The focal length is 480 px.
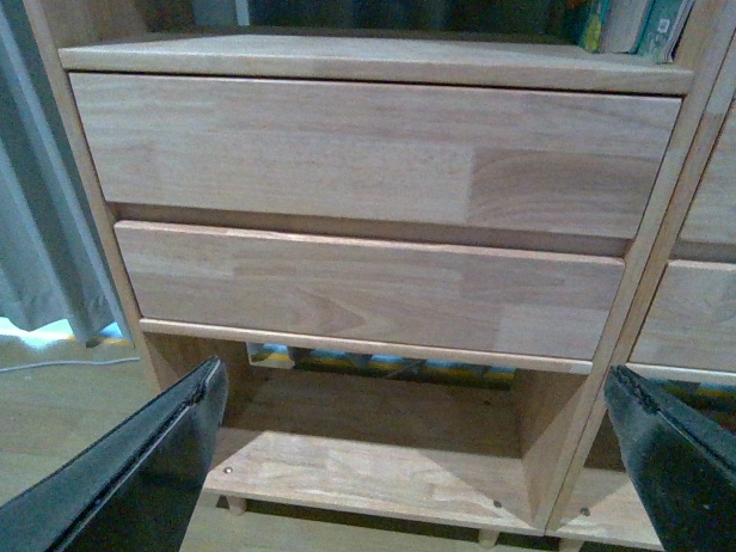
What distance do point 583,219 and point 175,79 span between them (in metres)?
0.40

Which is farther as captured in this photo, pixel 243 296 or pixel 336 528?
pixel 336 528

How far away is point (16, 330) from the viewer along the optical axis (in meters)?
1.30

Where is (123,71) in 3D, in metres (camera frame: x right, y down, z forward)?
(-0.226, -0.189, 0.440)

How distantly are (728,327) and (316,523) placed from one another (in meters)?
0.70

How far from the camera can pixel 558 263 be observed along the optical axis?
0.48m

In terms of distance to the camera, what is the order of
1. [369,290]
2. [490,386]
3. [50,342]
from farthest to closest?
1. [50,342]
2. [490,386]
3. [369,290]

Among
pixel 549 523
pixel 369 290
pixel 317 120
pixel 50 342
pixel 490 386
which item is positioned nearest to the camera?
pixel 317 120

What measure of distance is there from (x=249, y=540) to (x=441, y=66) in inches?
31.32

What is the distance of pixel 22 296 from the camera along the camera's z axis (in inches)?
47.04

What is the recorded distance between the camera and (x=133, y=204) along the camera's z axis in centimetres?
52.4

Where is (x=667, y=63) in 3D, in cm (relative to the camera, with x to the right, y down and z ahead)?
(26.2, -18.6, 41.1)

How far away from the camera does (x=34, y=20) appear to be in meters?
0.43

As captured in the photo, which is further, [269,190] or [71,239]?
[71,239]

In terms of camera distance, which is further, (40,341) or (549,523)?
(40,341)

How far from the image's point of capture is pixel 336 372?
42.11 inches

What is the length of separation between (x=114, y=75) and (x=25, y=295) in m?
1.01

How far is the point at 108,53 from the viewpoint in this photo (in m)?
0.43

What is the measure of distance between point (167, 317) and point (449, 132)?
1.334 ft

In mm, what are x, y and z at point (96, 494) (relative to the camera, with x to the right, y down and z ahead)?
(-36, 29, 63)

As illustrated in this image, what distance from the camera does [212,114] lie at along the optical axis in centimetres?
44.5

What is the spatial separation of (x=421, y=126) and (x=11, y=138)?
3.041 ft

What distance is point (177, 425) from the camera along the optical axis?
0.260 ft
